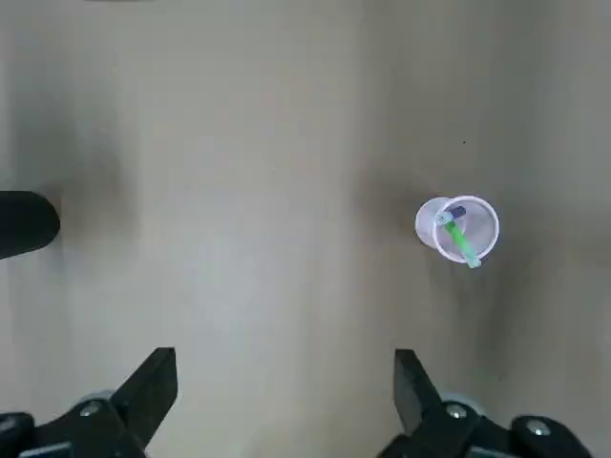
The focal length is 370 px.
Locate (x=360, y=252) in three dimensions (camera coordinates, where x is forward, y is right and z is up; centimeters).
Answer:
(59.9, 8.6, -2.9)

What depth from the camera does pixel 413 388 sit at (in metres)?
0.110

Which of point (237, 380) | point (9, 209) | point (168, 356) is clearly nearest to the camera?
point (168, 356)

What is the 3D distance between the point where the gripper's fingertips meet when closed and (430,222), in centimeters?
41.2

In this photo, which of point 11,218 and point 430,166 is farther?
point 430,166

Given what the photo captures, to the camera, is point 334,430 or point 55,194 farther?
point 334,430

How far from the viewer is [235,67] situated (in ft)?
1.845

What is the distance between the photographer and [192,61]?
562 mm

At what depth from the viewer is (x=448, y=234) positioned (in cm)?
53.7

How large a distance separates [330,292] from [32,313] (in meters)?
0.499

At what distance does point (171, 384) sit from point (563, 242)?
0.655 m

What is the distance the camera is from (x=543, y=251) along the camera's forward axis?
1.964 ft

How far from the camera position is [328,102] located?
22.41 inches

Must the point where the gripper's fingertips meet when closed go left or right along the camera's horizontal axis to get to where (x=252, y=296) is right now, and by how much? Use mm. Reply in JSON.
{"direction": "left", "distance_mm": 81}

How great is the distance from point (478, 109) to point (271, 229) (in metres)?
0.373

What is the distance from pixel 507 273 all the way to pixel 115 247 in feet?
2.107

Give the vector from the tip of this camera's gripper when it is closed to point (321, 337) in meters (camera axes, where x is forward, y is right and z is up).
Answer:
(0.461, 0.032, -0.121)

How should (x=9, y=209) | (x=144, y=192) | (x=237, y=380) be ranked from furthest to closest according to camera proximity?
(x=237, y=380) → (x=144, y=192) → (x=9, y=209)

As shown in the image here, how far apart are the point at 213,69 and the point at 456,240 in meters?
0.440

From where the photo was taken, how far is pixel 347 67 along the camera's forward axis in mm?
562

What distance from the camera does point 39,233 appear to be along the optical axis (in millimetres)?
547

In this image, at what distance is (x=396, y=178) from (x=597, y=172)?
31.9 cm

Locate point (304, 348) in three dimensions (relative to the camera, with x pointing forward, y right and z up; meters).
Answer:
(0.620, -0.005, -0.192)

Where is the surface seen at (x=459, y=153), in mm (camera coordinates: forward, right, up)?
(579, 239, 127)

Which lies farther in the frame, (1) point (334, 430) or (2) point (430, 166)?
(1) point (334, 430)

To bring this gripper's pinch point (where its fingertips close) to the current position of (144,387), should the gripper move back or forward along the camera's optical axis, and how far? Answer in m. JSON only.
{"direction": "back", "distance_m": 0.043}

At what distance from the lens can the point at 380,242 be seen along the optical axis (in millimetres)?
597
